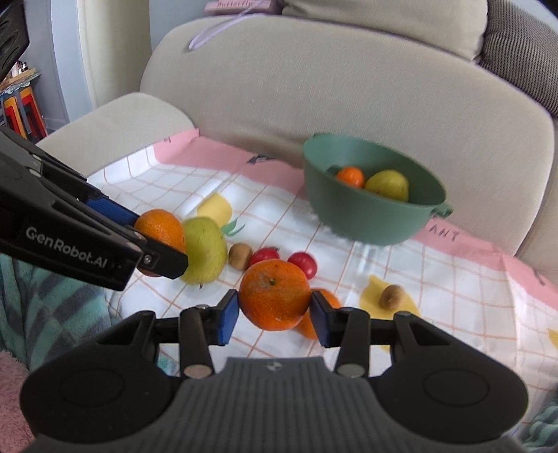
<question>To carry something from the yellow fruit at pixel (388, 183) over to the orange at pixel (274, 291), which direction in the camera image does the arm travel, right or left?</question>
<answer>left</answer>
<question>If the yellow fruit at pixel (388, 183) were pushed toward the right edge of the photo, would it get horizontally farther from the large yellow-green fruit at pixel (206, 252)?</question>
<answer>yes</answer>
<question>Picture a shutter sliding down over the image from the top. Which gets covered first: the orange at pixel (274, 291) or the yellow fruit at pixel (388, 183)?</question>
<answer>the yellow fruit</answer>
<question>If the picture were mirrored horizontally, on which side of the large yellow-green fruit at pixel (206, 252) would the red fruit at pixel (309, 265) show up, right or left?</question>
<answer>left</answer>
